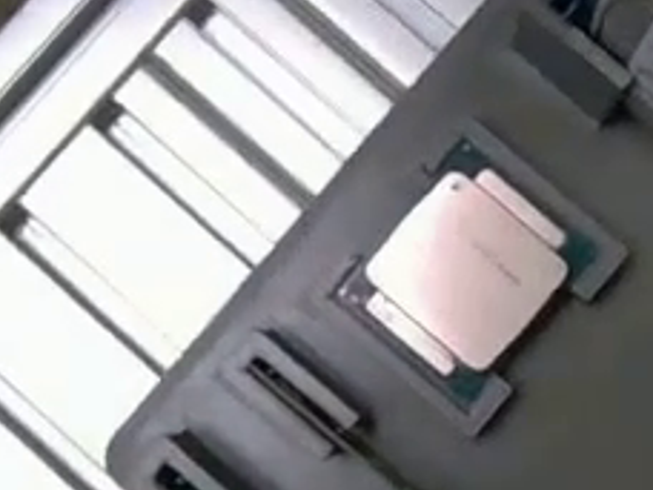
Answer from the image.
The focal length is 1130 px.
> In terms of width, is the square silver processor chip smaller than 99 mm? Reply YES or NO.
YES
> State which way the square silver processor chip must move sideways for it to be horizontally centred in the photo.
left
